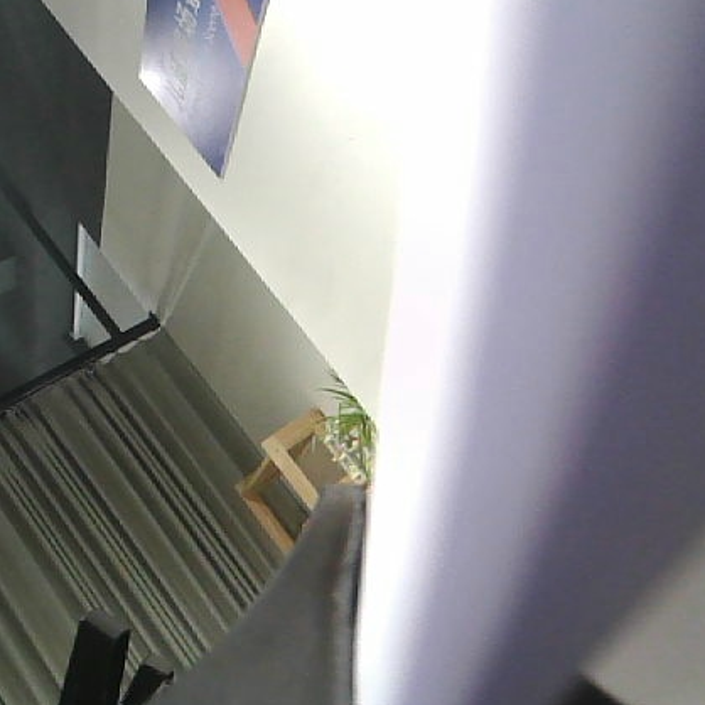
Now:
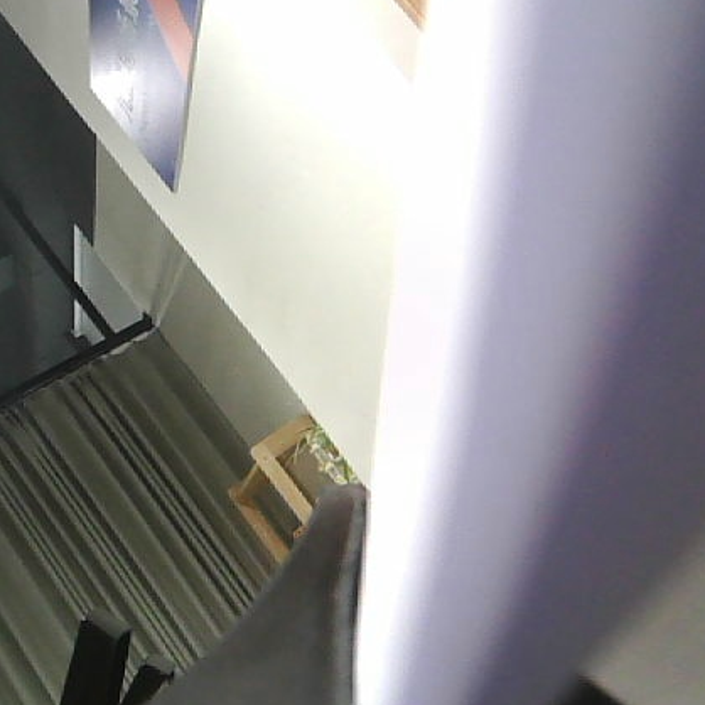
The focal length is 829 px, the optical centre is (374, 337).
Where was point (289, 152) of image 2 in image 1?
[348, 133]
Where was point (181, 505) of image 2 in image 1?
[188, 500]
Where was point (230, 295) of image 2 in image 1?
[272, 277]
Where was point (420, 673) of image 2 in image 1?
moved
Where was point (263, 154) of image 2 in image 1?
[321, 136]
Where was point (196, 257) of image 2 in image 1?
[239, 240]
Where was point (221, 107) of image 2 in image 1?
[280, 92]
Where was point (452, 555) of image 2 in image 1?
moved
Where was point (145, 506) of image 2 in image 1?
[153, 502]
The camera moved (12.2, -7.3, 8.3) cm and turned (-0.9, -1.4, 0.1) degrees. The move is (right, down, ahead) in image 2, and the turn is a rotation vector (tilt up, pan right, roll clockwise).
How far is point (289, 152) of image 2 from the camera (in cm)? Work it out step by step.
Same point in image 1: (348, 133)
Lens distortion: small
Without the rotation = (348, 133) rotated by (0.9, 1.4, -0.1) degrees = (368, 119)
Disparity in x = 368 - 289 = 79 px
Pixels from centre = 368 - 374 = -6 px
Depth = (focal length * move right - pixels from centre * move ahead) / disparity = (829 * 12.2 - (-6) * 8.3) / 79 = (10113.8 - (-49.8)) / 79 = 10163.6 / 79 = 128.7 cm
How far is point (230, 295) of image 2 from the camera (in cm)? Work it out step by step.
Same point in image 1: (272, 277)
Lens distortion: small
Without the rotation = (272, 277) rotated by (0.9, 1.4, -0.1) degrees = (292, 264)
Disparity in x = 292 - 230 = 62 px
Pixels from centre = 292 - 374 = -82 px
Depth = (focal length * move right - pixels from centre * move ahead) / disparity = (829 * 12.2 - (-82) * 8.3) / 62 = (10113.8 - (-680.6)) / 62 = 10794.4 / 62 = 174.1 cm
